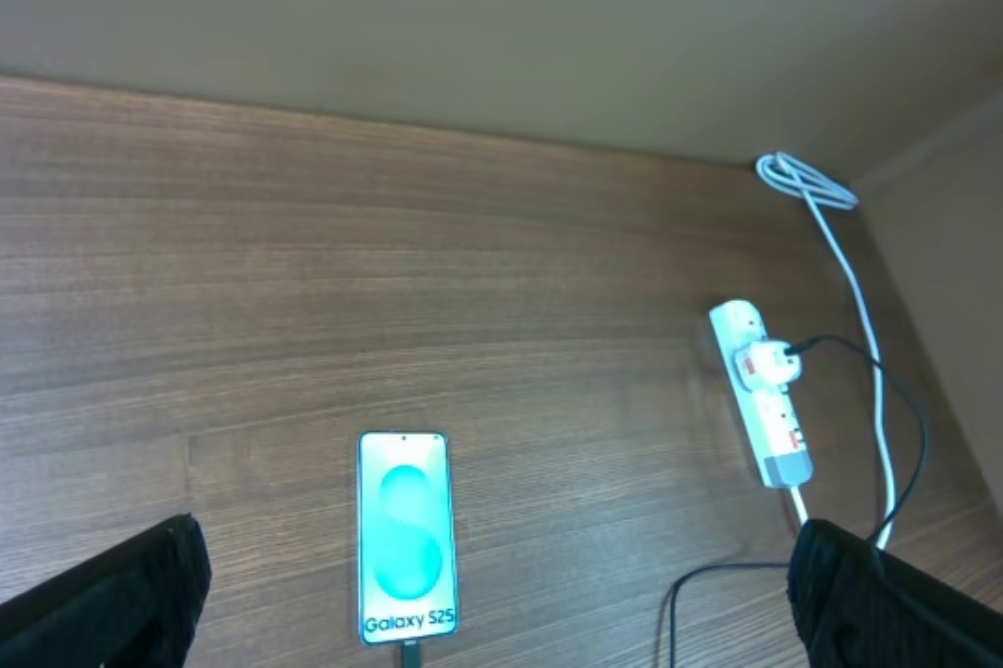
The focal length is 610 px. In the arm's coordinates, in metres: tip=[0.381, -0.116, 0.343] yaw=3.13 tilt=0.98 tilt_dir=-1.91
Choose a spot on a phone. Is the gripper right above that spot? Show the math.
Phone: pixel (405, 490)
Going straight down, the gripper lands at: (267, 600)
Offset right in the image: about 0.085 m
Offset up in the image: about 0.077 m
Image right, in the arm's axes = (cos(yaw), sin(yaw)) = (cos(3.13), sin(3.13)) = (-1.000, 0.012)
Image up, in the arm's axes = (-sin(yaw), cos(yaw)) = (-0.012, -1.000)
Move = offset right * image right + offset up * image up = 0.085 * (-1.000, 0.012) + 0.077 * (-0.012, -1.000) = (-0.086, -0.076) m
New position = tip + move = (0.381, -0.116) + (-0.086, -0.076) = (0.295, -0.192) m
Length of the move = sqrt((-0.086)^2 + (-0.076)^2) = 0.115 m
Lined up (within 0.02 m)? 0.115 >= 0.02, so no
